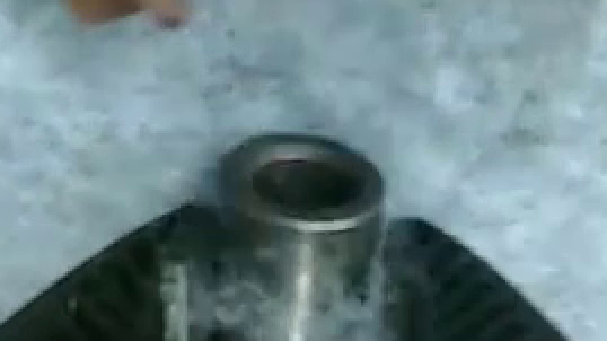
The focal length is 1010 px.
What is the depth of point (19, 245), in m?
0.119
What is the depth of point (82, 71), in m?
0.109
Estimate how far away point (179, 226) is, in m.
0.108
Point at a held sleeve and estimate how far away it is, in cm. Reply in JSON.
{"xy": [289, 296], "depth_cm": 10.3}
